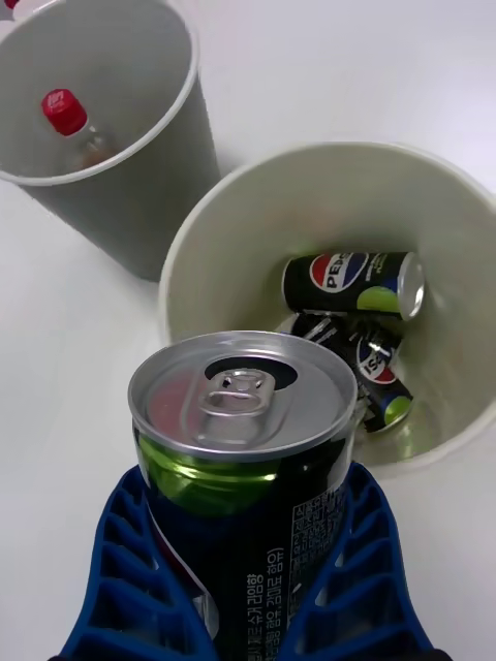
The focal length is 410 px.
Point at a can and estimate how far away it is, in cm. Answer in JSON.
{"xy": [400, 285], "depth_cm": 29.0}
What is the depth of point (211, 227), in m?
0.283
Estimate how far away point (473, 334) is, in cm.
27.7
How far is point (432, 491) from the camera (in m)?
0.390
